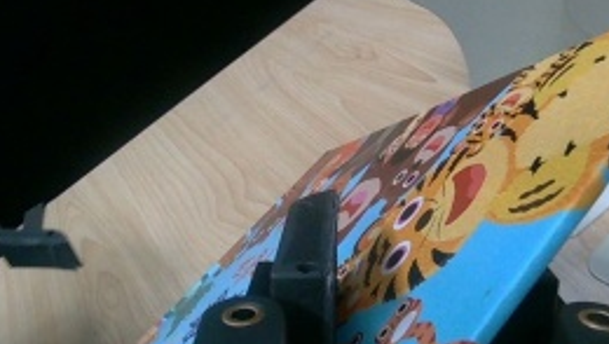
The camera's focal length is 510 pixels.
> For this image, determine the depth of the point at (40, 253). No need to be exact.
27 centimeters
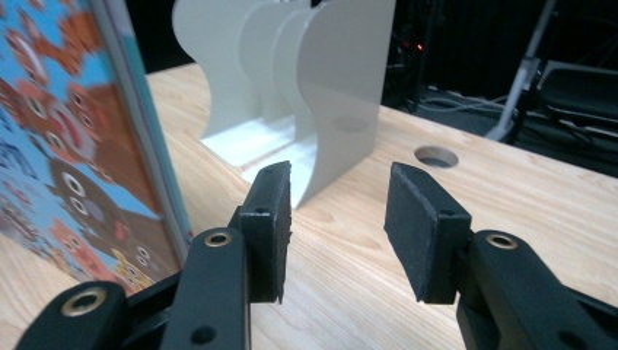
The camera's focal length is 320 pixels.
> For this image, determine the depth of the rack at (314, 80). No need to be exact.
24 centimeters
